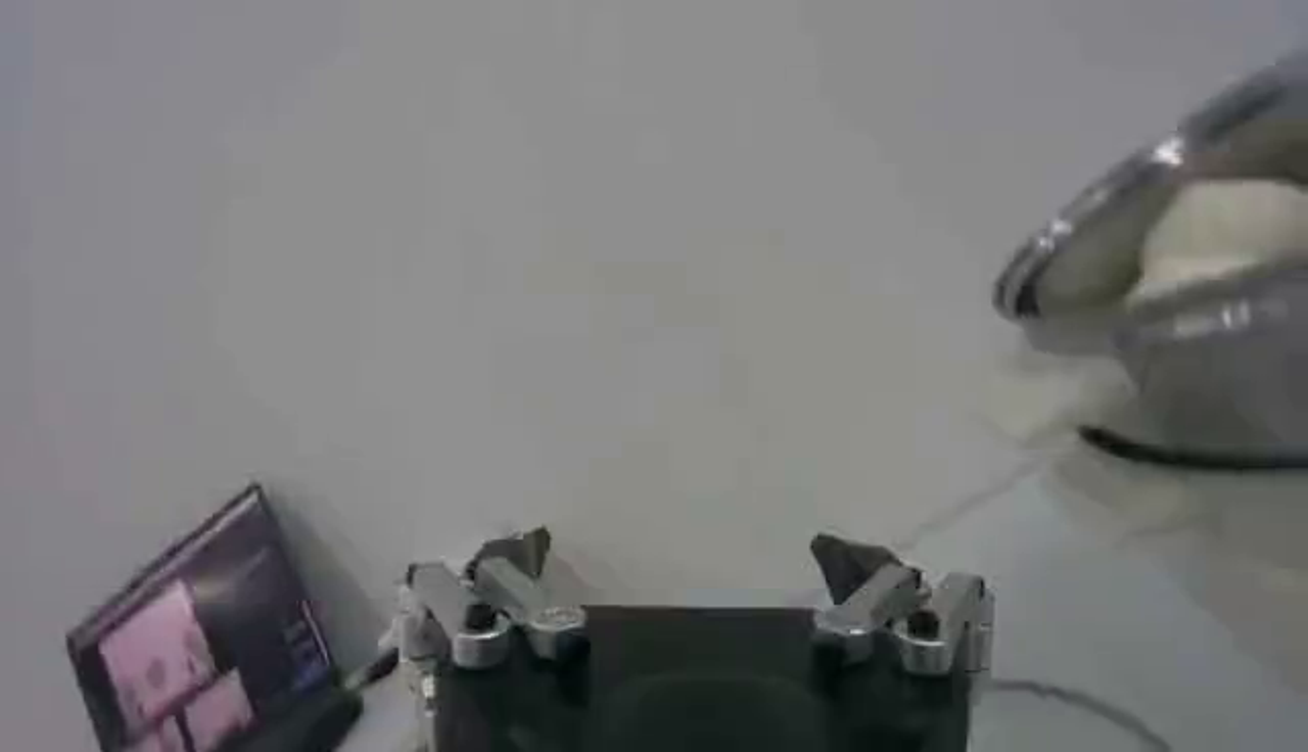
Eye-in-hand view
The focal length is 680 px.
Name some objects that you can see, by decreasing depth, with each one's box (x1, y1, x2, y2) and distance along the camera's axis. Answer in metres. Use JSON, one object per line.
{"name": "black monitor", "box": [67, 486, 335, 752], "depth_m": 0.758}
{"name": "silver metal bowl", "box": [995, 51, 1308, 456], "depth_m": 0.219}

